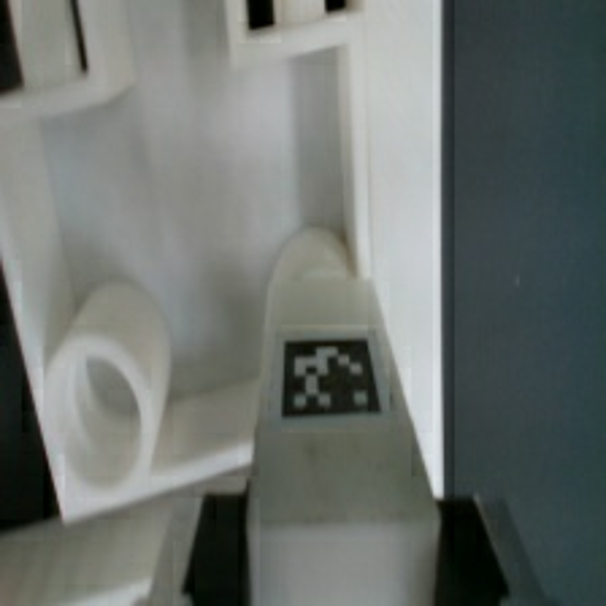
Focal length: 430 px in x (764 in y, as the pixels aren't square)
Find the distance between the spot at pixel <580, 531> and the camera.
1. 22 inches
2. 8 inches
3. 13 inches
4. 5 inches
2. 8 inches
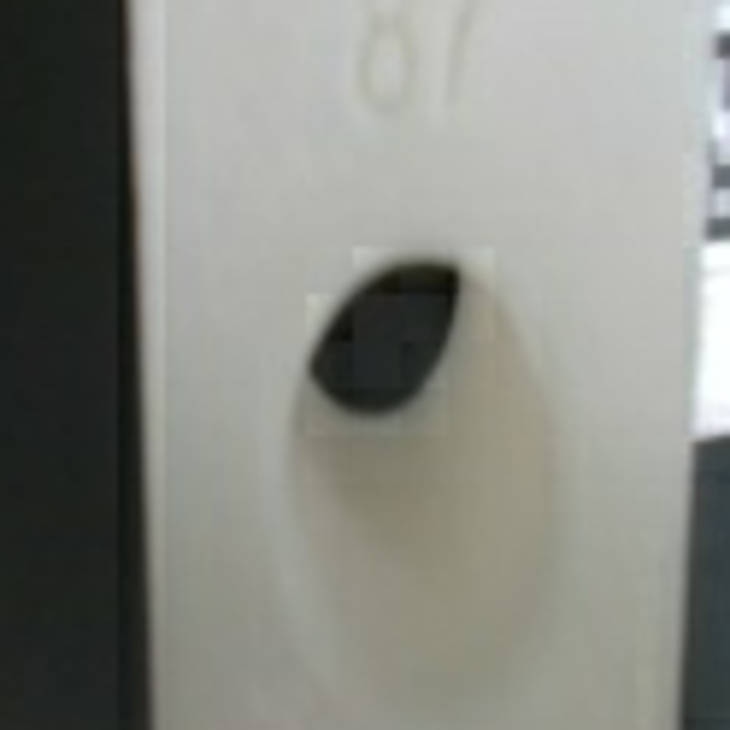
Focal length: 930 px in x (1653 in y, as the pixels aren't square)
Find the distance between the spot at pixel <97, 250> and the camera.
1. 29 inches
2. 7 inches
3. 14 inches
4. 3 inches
2. 7 inches
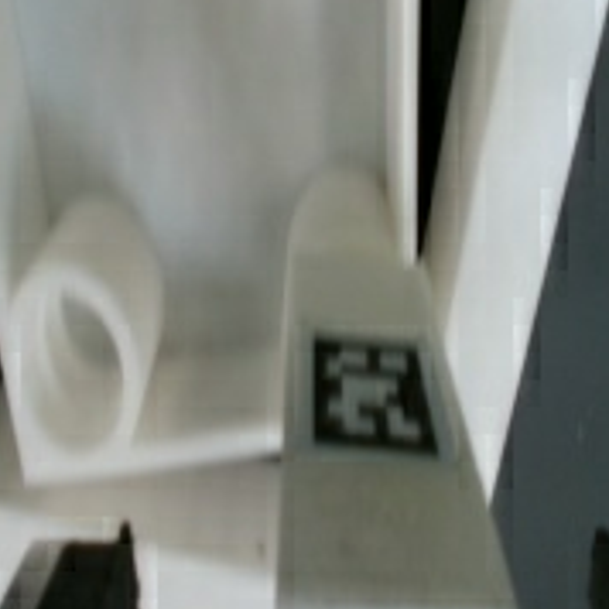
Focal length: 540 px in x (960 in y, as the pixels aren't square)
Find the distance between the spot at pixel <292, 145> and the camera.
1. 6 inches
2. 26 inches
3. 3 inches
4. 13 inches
1. 6 inches
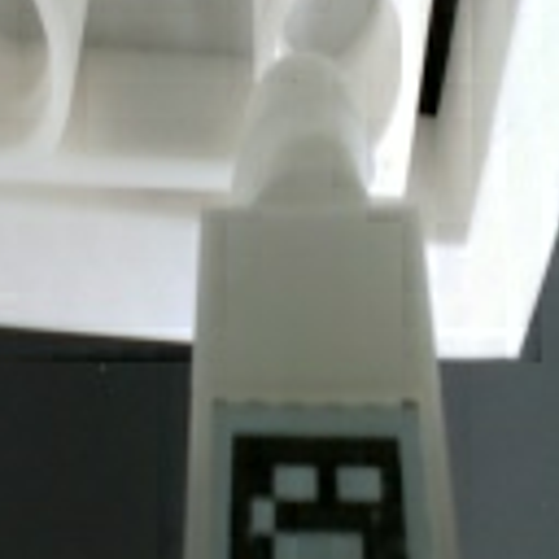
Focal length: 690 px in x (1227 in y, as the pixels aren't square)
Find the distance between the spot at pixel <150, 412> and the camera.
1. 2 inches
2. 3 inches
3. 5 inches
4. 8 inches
4. 8 inches
